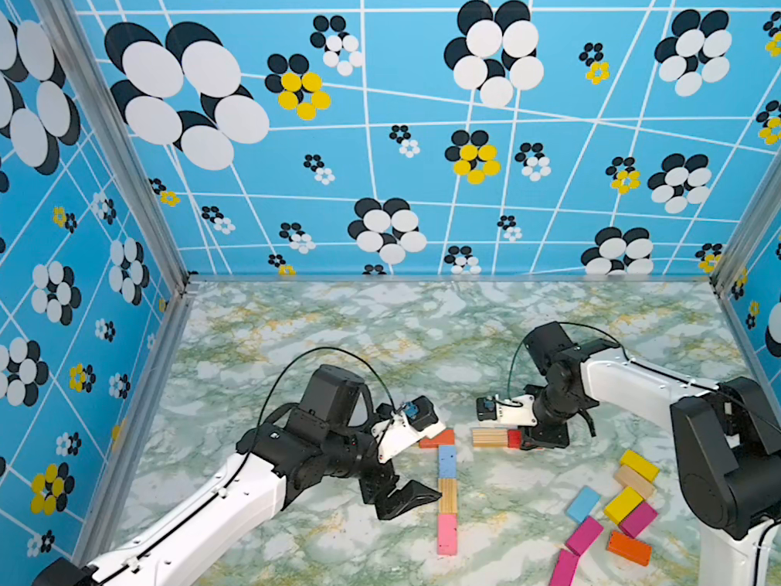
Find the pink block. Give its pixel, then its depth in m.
(446, 525), 0.885 m
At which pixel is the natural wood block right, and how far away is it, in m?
(626, 477), 0.933 m
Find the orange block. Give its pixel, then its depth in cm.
(617, 542), 87.9 cm
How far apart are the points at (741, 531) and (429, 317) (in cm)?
71.9
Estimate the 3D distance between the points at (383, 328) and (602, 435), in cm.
46.1
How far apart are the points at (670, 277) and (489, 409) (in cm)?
63.1
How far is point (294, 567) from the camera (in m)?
0.853
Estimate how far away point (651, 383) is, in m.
0.626
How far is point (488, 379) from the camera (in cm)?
107.1
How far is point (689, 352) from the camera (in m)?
1.102
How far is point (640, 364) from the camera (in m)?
0.671
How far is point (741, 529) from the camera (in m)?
0.540
